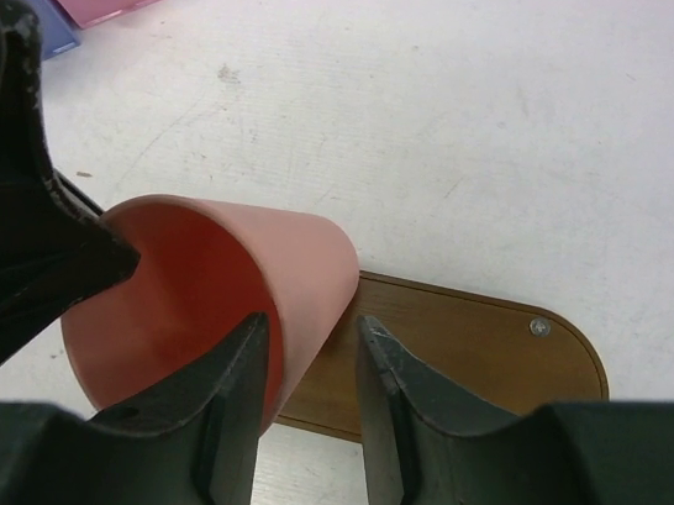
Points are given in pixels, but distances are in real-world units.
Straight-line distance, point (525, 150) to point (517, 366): 15.1 cm.
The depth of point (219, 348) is 10.8 cm.
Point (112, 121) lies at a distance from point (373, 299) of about 23.7 cm.
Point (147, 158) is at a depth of 35.2 cm.
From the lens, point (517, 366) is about 28.7 cm away.
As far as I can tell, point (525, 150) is 34.4 cm from the camera.
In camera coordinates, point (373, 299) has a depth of 29.9 cm.
